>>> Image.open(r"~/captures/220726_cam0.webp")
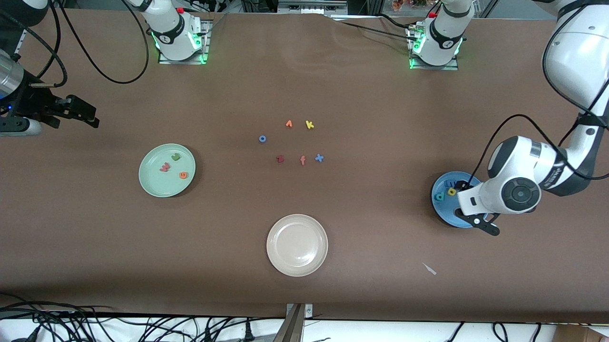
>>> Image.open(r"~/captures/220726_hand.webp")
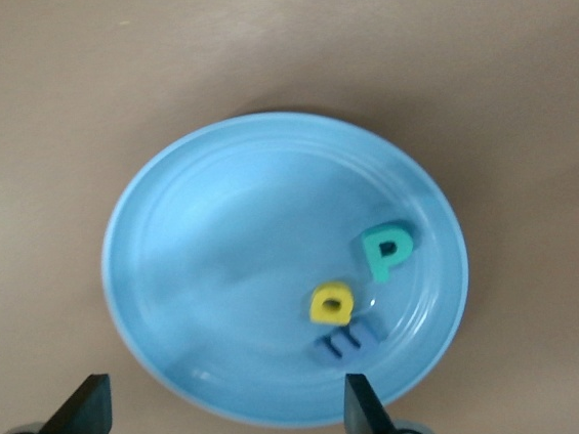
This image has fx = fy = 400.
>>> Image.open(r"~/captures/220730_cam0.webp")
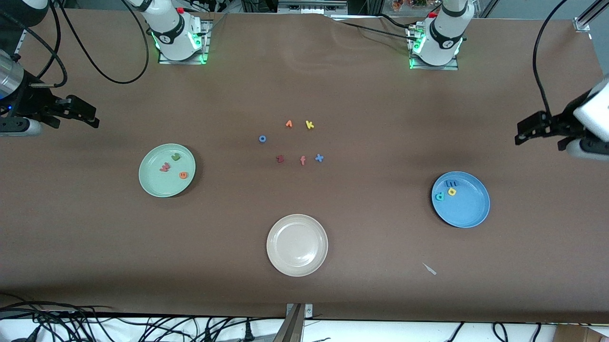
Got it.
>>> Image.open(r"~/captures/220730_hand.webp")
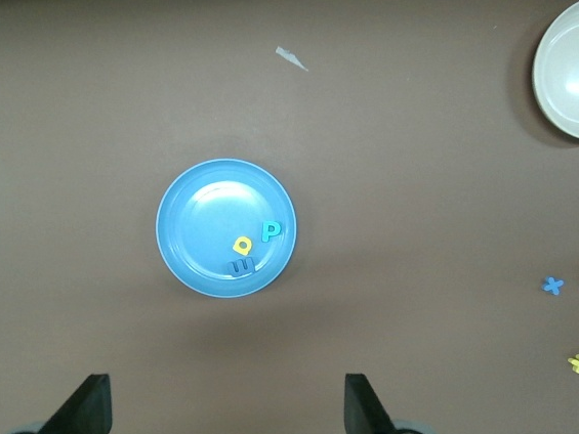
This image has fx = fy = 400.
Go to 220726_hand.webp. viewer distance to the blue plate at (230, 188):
21.7 cm.
